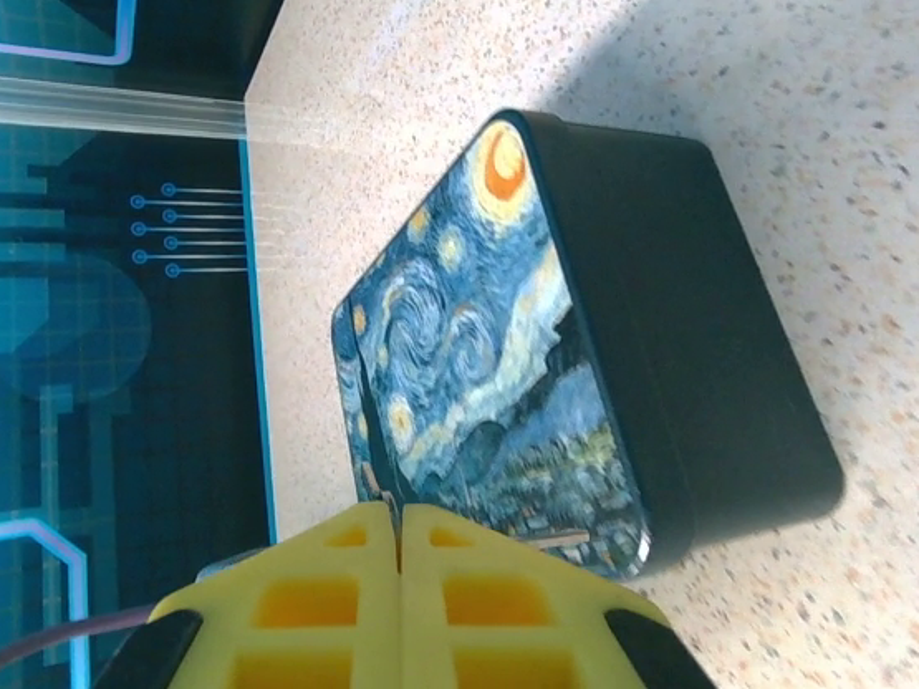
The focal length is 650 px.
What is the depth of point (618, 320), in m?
0.159
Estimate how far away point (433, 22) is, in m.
0.376
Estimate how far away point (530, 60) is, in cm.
29.4
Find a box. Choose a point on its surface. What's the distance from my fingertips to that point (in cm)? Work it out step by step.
Where the fingertips would meet: at (401, 538), depth ~ 9.3 cm
Box: at (567, 366), depth ~ 16.2 cm
Forward = object depth - fingertip depth = 16.2 - 9.3 = 6.9 cm
Right of the fingertips ~ 4.3 cm
Down from the fingertips ~ -1.7 cm
Distance = sqrt(forward**2 + right**2 + down**2) = sqrt(6.9**2 + 4.3**2 + (-1.7)**2) = 8.3 cm
